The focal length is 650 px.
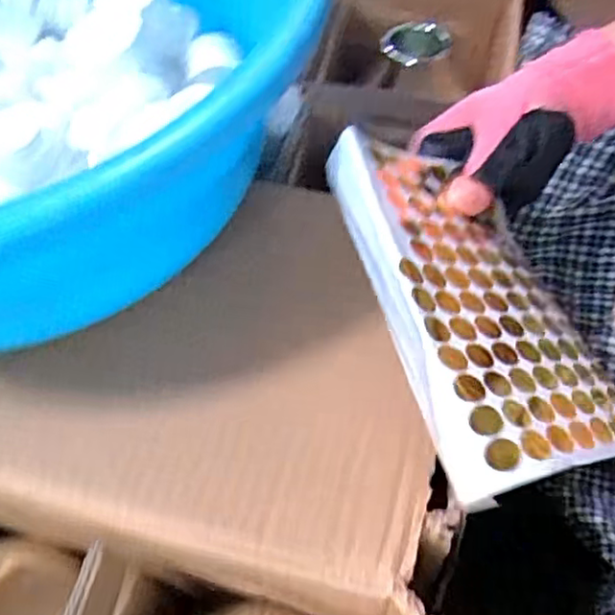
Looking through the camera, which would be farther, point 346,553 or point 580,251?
point 580,251

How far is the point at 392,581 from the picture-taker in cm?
27.7

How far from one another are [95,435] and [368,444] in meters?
0.13

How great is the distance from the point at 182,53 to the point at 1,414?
0.821 ft

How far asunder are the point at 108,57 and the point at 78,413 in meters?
0.22

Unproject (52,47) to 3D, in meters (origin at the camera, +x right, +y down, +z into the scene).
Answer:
(-0.167, -0.170, 0.427)

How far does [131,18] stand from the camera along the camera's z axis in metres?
0.39

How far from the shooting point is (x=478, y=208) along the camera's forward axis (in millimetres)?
323

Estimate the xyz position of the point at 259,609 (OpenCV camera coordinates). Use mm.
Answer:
(-26, 162, 340)

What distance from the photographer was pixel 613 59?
1.138 feet

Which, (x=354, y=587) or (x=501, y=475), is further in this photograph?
(x=354, y=587)

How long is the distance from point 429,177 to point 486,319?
3.37 inches

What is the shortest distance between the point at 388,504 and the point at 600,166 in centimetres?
31.1

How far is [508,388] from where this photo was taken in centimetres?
25.0

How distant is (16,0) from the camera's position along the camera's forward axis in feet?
1.48

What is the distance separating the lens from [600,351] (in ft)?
1.58

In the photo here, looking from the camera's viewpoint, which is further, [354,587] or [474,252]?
[474,252]

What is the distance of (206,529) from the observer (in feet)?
0.95

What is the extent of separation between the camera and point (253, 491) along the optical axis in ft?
0.98

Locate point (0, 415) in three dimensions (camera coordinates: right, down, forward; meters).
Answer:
(-0.152, 0.054, 0.311)

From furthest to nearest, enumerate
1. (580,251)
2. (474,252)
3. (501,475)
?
(580,251) → (474,252) → (501,475)

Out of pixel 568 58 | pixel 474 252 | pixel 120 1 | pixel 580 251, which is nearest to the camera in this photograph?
pixel 474 252

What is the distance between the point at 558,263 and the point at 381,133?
0.16 metres
